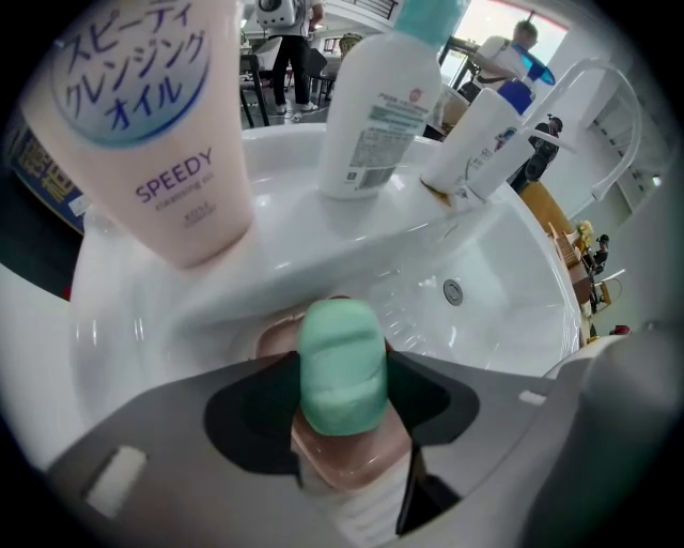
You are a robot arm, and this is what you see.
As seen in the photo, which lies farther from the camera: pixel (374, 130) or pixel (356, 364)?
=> Pixel (356, 364)
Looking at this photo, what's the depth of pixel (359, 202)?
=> 11.5 cm
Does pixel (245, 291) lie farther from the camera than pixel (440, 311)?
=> No
